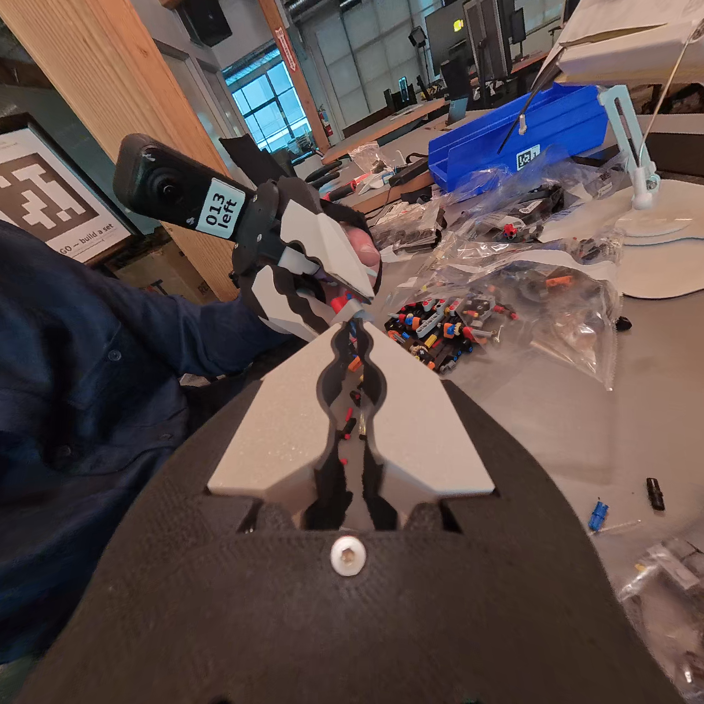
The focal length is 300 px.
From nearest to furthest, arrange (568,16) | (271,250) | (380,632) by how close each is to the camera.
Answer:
(380,632)
(271,250)
(568,16)

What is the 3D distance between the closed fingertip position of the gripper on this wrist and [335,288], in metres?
0.110

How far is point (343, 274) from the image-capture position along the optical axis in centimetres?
15.1

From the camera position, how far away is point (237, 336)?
41.4 cm

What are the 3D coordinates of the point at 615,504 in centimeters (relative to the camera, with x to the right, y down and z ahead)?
(15.0, 8.7, 16.8)

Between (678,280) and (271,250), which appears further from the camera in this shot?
(678,280)

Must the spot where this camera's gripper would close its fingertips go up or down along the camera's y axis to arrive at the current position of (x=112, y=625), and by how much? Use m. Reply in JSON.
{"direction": "down", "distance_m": 0.054}

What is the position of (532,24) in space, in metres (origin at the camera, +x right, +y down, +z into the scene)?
(2.886, -5.241, 4.730)

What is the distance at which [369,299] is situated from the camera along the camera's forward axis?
149 mm

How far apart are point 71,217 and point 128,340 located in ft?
1.933

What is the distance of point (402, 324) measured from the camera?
34.7 cm

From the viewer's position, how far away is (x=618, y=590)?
0.468 feet

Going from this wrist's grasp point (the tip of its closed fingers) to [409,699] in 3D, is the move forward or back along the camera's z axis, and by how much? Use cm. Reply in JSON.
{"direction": "back", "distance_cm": 11.6}

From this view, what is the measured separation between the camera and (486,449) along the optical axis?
73 mm

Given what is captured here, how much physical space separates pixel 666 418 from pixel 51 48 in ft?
3.477

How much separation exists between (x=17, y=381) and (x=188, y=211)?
26.1 centimetres

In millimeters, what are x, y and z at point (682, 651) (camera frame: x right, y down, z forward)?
(131, 118, 117)

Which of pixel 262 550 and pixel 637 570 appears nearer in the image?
pixel 262 550

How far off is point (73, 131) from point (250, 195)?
4.247 meters

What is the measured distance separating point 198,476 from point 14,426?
0.350 m

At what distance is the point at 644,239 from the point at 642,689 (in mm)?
410

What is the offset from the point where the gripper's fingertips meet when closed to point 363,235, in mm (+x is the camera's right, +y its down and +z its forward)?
(7, -65, 51)

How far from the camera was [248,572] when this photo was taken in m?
0.047

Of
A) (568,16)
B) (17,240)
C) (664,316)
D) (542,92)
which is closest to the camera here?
(664,316)

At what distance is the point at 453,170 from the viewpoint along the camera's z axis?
57.1 centimetres

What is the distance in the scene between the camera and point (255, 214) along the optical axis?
225mm

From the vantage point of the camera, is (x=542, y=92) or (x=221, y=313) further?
(x=542, y=92)
